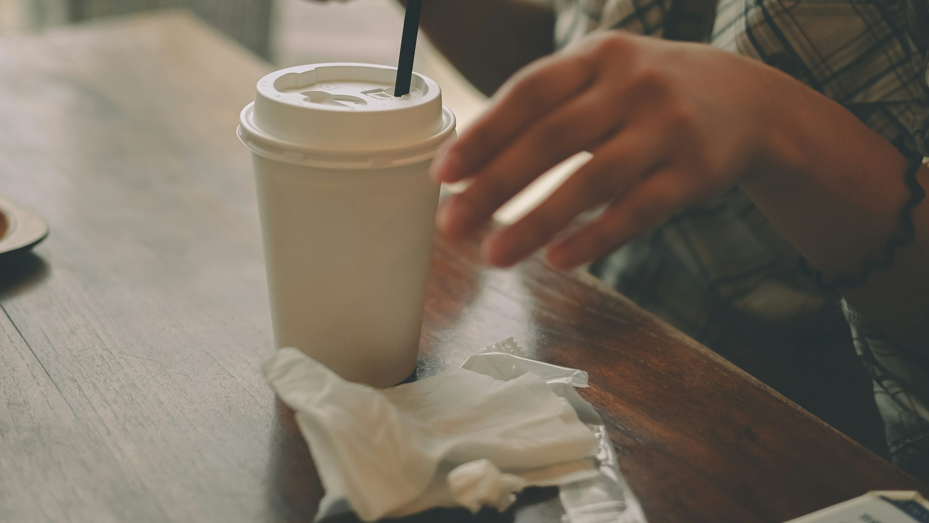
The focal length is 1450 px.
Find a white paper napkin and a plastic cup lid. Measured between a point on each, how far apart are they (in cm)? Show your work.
White paper napkin: at (432, 439), depth ≈ 62.9 cm
Plastic cup lid: at (344, 114), depth ≈ 62.2 cm
Difference across the image ≈ 14.5 cm
Depth difference = 62.9 − 62.2 = 0.7 cm
Distance = √(difference across the image² + depth difference²) = √(14.5² + 0.7²) = 14.5 cm
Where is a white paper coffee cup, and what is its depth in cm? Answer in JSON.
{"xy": [348, 210], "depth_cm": 64.0}
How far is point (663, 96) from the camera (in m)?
0.59
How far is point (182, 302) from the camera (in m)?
0.78
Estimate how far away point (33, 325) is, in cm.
75.4
